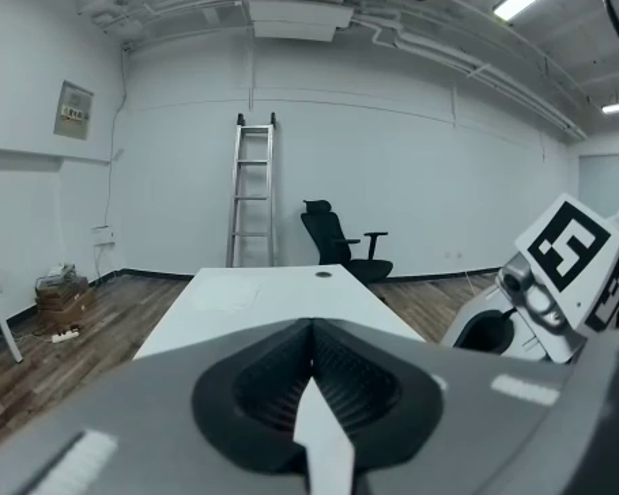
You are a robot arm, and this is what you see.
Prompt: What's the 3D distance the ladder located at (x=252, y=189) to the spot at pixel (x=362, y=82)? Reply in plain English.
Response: The real-world distance between the ladder located at (x=252, y=189) and the spot at pixel (x=362, y=82) is approximately 5.5 ft.

